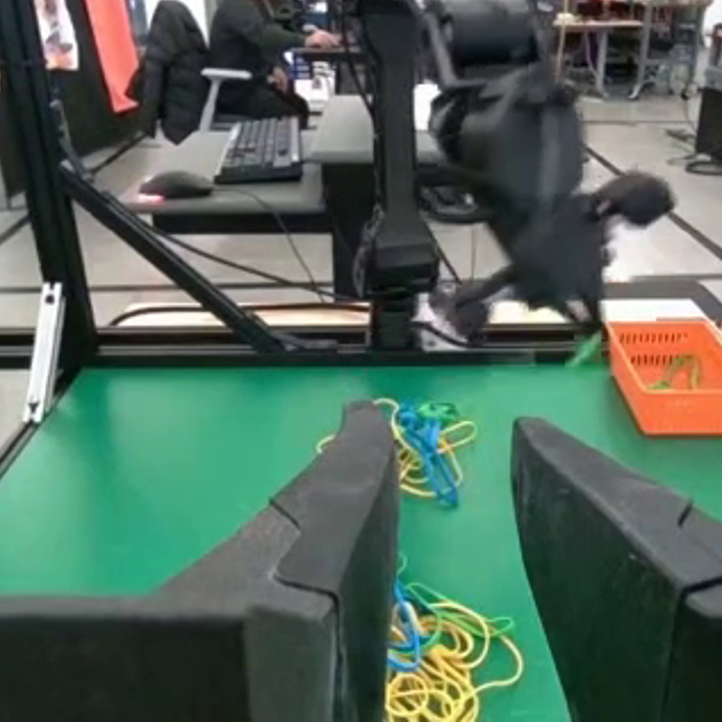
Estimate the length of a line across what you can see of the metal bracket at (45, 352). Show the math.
Real size: about 14.6 cm
Edge pixels: (35, 421), (55, 284)
Size in the image = sqrt((55 - 35)^2 + (421 - 284)^2) = 138 px
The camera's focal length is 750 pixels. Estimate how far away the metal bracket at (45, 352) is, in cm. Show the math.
Depth = focal length * real size / size in the image = 750 * 14.6 / 138 = 79.3 cm
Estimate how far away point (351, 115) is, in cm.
139.2
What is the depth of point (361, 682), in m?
0.07
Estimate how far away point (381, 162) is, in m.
0.75
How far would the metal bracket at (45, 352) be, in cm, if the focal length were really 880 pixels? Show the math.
Depth = focal length * real size / size in the image = 880 * 14.6 / 138 = 93.1 cm
